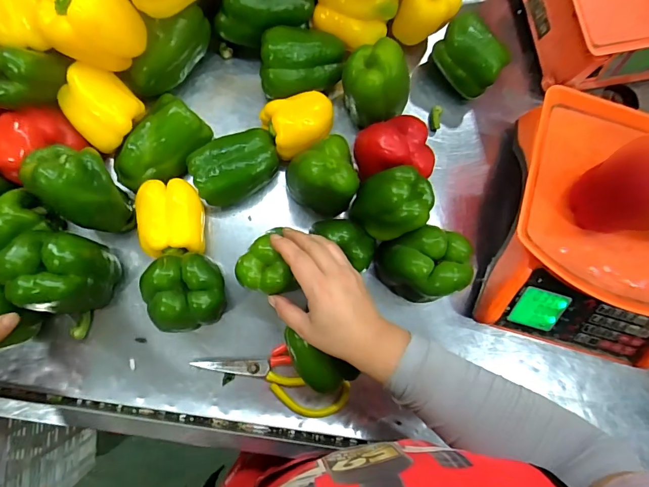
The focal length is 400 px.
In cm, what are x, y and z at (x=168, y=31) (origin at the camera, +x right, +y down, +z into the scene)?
(-17.8, -24.3, 45.7)

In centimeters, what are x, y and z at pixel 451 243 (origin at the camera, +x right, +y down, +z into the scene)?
(14.1, 0.0, 44.4)

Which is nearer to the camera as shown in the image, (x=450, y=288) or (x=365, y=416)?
(x=450, y=288)

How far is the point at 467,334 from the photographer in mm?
531

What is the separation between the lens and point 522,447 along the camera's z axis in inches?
13.06

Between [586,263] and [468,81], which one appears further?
[468,81]

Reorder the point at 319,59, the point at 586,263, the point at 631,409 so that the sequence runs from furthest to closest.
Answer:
the point at 631,409
the point at 319,59
the point at 586,263

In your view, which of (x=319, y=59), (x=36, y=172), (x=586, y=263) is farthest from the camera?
(x=319, y=59)

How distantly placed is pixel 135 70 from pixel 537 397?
547 millimetres

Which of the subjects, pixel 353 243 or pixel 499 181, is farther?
pixel 499 181

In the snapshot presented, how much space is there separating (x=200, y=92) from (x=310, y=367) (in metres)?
0.387

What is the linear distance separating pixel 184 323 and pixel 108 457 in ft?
3.525

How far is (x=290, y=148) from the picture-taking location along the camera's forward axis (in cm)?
48.6

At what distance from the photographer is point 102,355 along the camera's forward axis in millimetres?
484

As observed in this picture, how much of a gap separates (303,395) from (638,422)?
18.22 inches

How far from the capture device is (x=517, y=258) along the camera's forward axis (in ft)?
1.551

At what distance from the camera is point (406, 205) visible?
0.416 meters

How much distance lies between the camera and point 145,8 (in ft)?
1.335

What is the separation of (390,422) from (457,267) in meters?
0.225

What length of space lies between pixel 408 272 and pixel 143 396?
1.130 feet

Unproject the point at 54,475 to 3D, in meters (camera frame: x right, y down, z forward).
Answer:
(-0.649, 0.558, 0.961)

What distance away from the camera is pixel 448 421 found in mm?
366

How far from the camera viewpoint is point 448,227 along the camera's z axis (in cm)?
55.7
